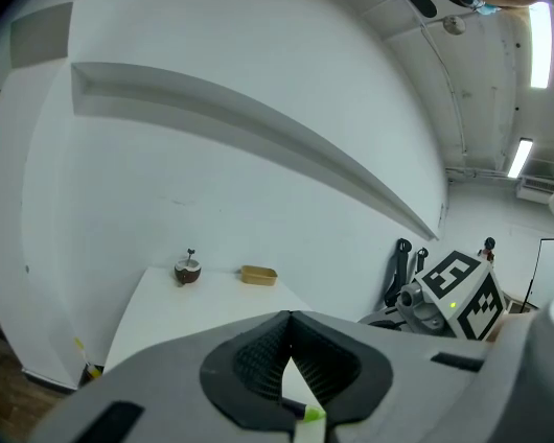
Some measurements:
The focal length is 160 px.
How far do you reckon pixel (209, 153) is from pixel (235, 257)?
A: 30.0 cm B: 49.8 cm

B: 49.8 cm

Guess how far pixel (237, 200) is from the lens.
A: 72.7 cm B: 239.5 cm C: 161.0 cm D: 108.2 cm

A: 72.7 cm

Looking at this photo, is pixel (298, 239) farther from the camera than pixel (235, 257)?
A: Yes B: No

A: Yes

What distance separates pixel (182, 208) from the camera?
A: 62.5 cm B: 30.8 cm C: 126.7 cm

A: 62.5 cm

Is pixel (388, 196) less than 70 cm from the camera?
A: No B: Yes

A: No

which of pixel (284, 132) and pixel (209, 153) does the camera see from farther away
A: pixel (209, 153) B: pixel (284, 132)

B: pixel (284, 132)

